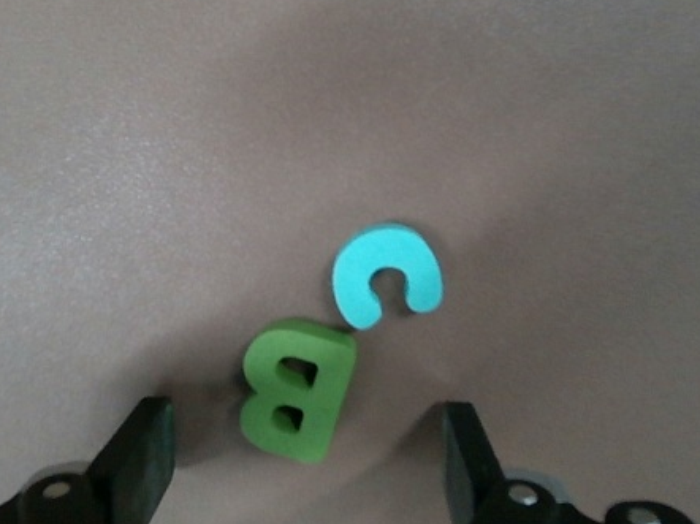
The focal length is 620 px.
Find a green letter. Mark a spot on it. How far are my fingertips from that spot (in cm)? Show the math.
Where the fingertips would meet: at (306, 443), depth ≈ 16.4 cm
Green letter: at (293, 409), depth ≈ 15.3 cm
Ahead = object depth - fingertip depth = 15.3 - 16.4 = -1.1 cm
Right of the fingertips ≈ -0.3 cm
Down from the fingertips ≈ -1.3 cm
Straight-line distance = √(ahead² + right² + down²) = √((-1.1)² + (-0.3)² + (-1.3)²) = 1.7 cm
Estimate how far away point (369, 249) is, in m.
0.14
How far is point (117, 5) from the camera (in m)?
0.14
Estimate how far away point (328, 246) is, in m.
0.15
